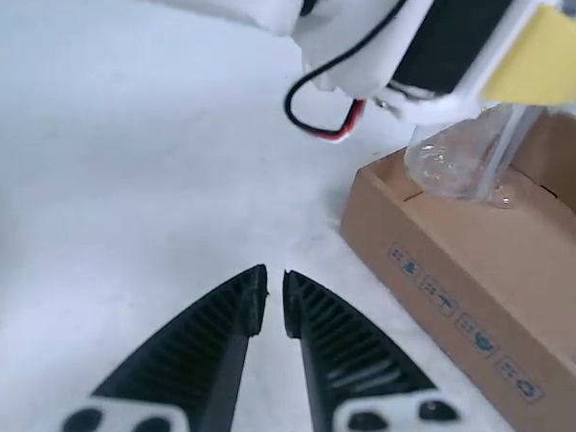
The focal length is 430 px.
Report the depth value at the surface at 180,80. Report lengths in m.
I'd estimate 0.340 m.
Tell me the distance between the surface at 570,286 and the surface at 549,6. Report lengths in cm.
~21.1 cm
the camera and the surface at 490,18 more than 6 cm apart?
Yes.
